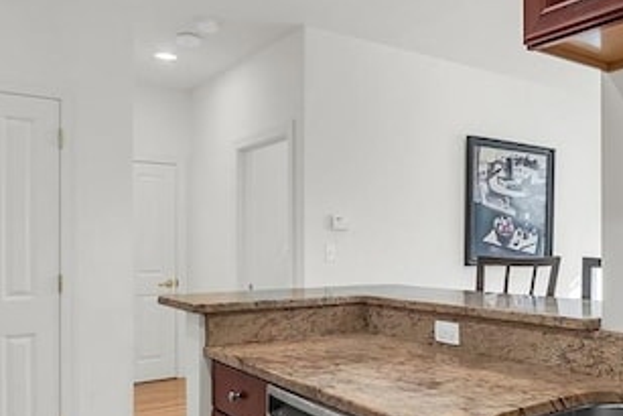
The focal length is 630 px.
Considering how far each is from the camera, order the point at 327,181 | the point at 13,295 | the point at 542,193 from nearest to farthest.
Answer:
the point at 13,295 → the point at 327,181 → the point at 542,193

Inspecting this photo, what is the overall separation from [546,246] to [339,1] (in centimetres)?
288

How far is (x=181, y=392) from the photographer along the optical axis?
5.27 metres

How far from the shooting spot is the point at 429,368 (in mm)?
1705

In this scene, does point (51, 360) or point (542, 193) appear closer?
point (51, 360)

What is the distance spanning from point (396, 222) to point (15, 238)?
7.74ft

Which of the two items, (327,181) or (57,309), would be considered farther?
(327,181)

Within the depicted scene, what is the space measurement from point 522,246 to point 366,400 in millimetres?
4125

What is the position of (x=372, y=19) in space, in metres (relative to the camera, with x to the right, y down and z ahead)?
(0.40, -1.19, 4.00)

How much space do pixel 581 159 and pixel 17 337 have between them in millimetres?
4700

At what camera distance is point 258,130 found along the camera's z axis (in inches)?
184

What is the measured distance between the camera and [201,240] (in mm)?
5709

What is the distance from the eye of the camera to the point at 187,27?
171 inches

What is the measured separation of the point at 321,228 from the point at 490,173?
1.65 meters

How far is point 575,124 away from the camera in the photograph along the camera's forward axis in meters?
5.56

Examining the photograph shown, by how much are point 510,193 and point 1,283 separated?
3662mm

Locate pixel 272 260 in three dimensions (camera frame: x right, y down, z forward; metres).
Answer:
(-0.26, 0.39, 4.66)

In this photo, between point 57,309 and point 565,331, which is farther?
point 57,309

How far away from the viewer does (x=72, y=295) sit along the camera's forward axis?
11.4ft

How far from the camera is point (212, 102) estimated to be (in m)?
5.55

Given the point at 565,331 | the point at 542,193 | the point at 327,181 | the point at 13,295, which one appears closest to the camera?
the point at 565,331

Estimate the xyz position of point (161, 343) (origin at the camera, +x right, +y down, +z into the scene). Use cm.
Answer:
(-129, 121, 579)

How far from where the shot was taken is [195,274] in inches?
229
